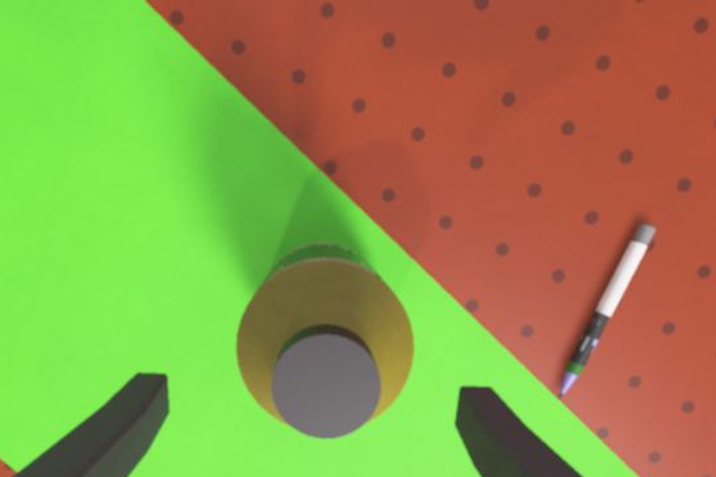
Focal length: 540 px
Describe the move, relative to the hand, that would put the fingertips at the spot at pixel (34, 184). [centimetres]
left by 14.0, up by 3.2 and forward by 15.9
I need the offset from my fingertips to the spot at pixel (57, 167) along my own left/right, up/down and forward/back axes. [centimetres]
left by 12.8, up by 4.0 and forward by 16.0
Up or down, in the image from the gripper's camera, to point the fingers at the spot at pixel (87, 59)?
up
